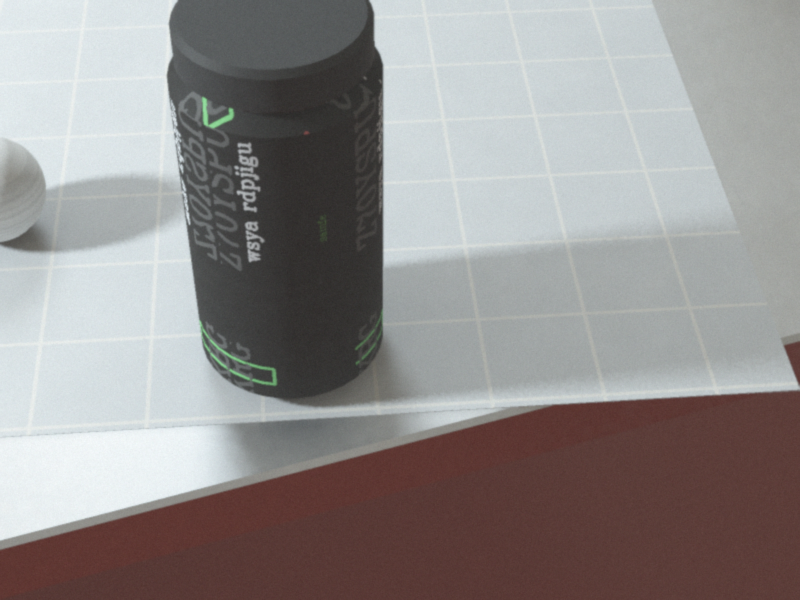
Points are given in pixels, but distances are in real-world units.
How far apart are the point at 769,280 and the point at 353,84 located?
0.670ft

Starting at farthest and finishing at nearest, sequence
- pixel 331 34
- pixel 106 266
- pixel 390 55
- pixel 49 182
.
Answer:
pixel 390 55 > pixel 49 182 > pixel 106 266 > pixel 331 34

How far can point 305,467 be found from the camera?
45.7 centimetres

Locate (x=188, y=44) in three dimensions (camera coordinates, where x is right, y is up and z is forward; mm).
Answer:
(-59, 71, 385)

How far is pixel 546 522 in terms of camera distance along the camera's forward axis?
127.6cm

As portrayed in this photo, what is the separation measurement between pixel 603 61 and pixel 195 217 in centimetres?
25.7

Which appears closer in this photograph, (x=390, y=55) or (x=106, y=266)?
(x=106, y=266)

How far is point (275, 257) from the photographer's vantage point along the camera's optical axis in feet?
1.381

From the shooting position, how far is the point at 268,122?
38.8cm

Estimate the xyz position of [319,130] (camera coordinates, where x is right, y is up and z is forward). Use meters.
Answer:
(-0.023, 0.048, 0.391)

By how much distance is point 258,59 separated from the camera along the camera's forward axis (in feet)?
1.248

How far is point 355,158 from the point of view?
1.337ft

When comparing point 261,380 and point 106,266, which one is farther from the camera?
point 106,266

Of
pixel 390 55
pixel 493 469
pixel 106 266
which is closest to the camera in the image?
pixel 106 266

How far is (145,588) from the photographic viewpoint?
122.2 centimetres

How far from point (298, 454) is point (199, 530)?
0.042 m

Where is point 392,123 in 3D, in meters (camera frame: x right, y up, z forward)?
(-0.003, 0.074, 0.583)

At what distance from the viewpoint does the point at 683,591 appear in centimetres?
122.5

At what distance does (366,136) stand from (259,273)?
2.19 inches

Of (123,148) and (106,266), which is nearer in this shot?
(106,266)

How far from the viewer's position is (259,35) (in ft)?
1.275

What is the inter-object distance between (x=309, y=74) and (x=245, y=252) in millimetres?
67

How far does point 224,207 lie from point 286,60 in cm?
5.4
